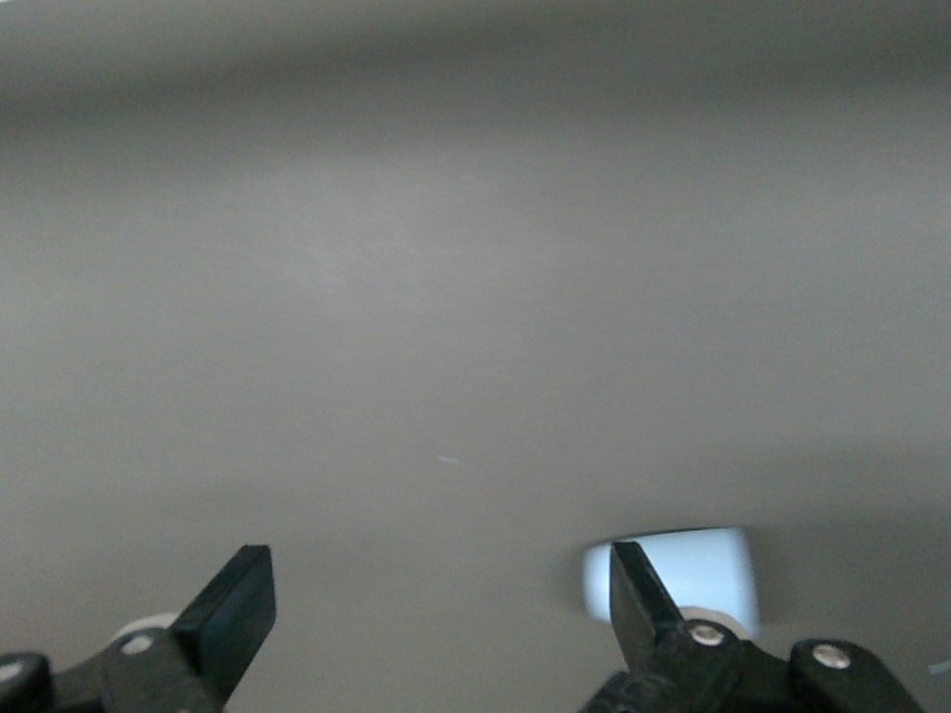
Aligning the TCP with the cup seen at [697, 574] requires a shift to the right.
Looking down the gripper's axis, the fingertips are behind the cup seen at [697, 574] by 28 centimetres.
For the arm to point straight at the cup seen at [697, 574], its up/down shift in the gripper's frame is 13 centimetres down.
